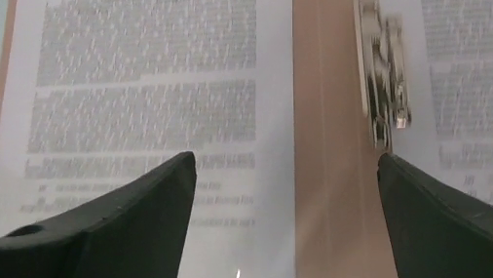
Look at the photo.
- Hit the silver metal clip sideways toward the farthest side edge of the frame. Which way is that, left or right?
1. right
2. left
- 2. left
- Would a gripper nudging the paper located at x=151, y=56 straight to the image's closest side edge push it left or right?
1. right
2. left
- 2. left
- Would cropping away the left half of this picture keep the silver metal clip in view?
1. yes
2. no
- 1. yes
